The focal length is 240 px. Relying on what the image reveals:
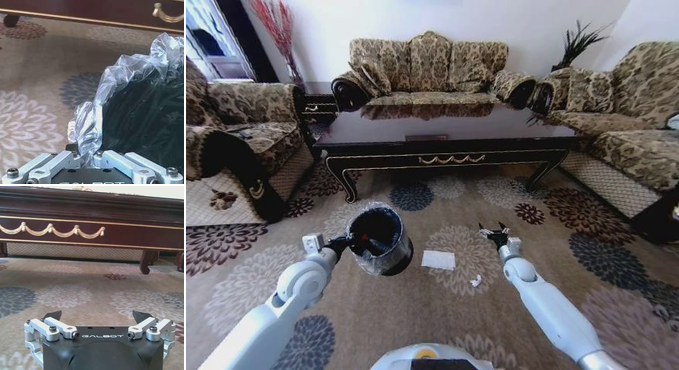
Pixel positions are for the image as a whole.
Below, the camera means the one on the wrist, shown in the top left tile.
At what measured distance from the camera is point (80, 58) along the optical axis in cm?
119.4

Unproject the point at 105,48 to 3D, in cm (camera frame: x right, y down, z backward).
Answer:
(7.1, -24.8, -136.3)

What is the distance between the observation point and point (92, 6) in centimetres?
69.6

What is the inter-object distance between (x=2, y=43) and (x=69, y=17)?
62.3cm

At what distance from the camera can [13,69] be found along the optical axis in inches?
39.38

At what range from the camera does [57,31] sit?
1.45 metres

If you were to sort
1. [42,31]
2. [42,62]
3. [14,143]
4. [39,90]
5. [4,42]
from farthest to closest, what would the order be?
[42,31] > [4,42] > [42,62] > [39,90] > [14,143]

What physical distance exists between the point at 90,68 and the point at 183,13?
1.632 ft

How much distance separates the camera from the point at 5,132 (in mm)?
703

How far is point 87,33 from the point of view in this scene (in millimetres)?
1510

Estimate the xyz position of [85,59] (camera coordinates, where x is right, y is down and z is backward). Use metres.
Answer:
(-0.037, -0.163, -1.202)

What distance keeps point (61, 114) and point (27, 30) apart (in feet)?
2.51

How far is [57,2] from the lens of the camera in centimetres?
67.6

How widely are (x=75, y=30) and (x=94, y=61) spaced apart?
41.1 centimetres

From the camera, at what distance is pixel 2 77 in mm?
941

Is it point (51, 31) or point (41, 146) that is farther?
point (51, 31)

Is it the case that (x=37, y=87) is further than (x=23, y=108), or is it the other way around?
(x=37, y=87)

